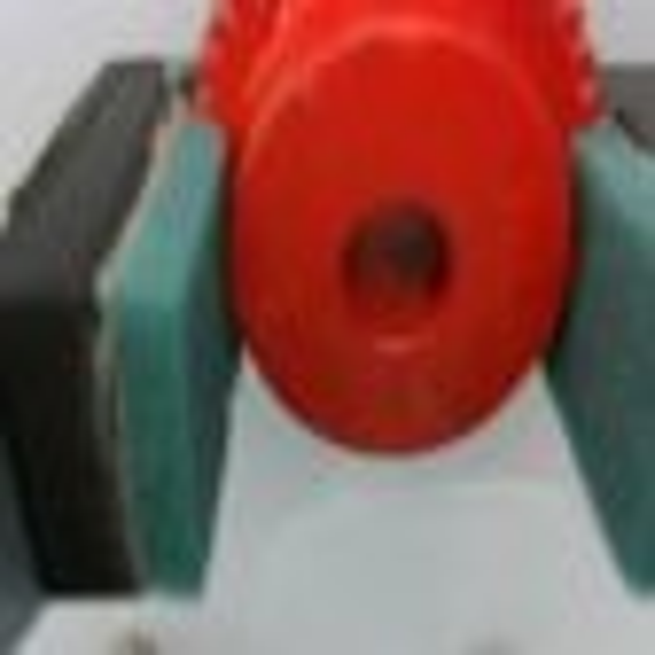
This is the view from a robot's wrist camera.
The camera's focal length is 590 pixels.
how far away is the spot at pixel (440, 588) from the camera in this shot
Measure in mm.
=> 303 mm
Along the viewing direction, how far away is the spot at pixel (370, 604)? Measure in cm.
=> 30.3 cm
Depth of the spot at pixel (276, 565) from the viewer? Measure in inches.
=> 11.4 in
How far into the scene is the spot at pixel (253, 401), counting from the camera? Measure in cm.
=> 25.4 cm
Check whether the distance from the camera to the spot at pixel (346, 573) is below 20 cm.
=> no
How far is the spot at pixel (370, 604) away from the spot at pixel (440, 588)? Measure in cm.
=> 3.9 cm
